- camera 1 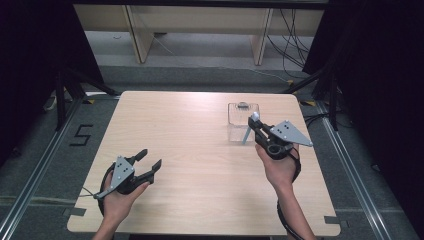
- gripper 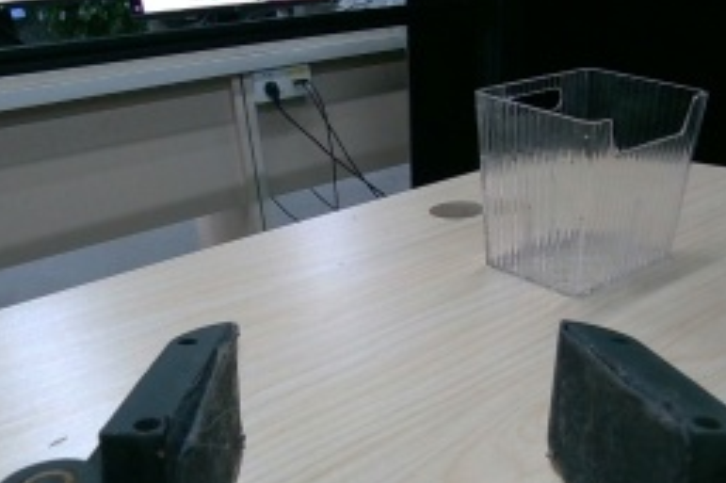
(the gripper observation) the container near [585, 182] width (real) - 12.8 cm
